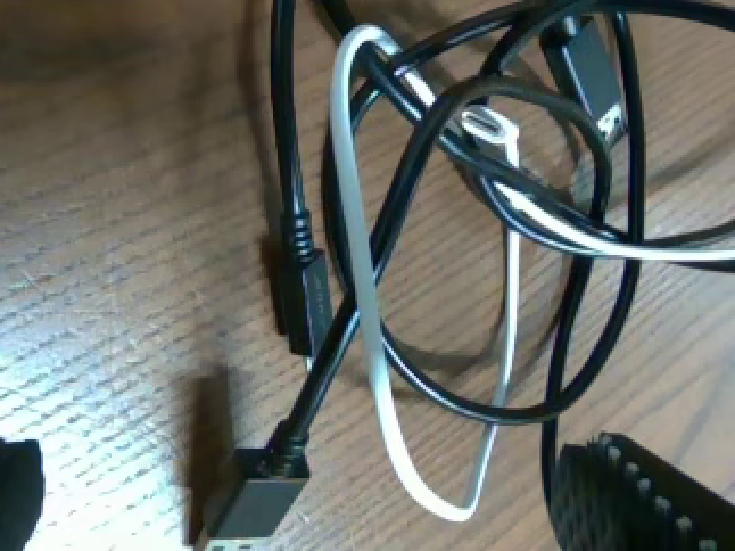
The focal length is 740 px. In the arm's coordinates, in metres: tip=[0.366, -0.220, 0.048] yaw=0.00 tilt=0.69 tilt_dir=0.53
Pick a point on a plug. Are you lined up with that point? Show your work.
Plug: at (249, 506)
Where the gripper would land if lowered vertically: (122, 358)
Error right in the picture ~ 0.022 m
Error up in the picture ~ -0.032 m
Picture right, in the arm's axes = (cos(yaw), sin(yaw)) = (cos(0.00), sin(0.00)) = (1.000, 0.000)
Picture up, in the arm's axes = (-sin(yaw), cos(yaw)) = (0.000, 1.000)
Move = error right * picture right + error up * picture up = 0.022 * (1.000, 0.000) + (-0.032) * (0.000, 1.000) = (0.022, -0.032) m
Target = tip + move = (0.366, -0.220) + (0.022, -0.032) = (0.388, -0.252) m
Distance to move = sqrt(0.022**2 + (-0.032)**2) = 0.039 m
Lined up (within 0.02 m)? 0.039 >= 0.02, so no
